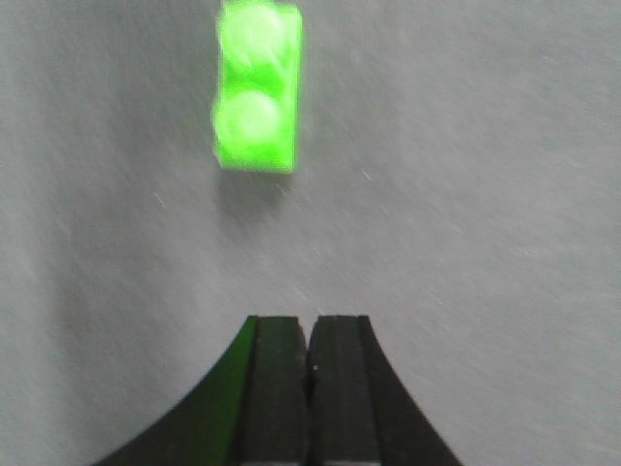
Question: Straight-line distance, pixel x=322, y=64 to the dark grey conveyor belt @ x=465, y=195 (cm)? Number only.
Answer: 9.3

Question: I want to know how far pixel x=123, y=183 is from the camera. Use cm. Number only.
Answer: 23.8

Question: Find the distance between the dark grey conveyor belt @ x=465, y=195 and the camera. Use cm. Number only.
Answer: 22.4

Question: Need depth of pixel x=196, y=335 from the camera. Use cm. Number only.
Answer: 23.8

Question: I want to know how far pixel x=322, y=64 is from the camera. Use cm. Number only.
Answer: 23.4

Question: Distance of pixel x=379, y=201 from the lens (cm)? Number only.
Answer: 22.9

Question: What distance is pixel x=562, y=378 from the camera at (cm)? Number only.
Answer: 22.7

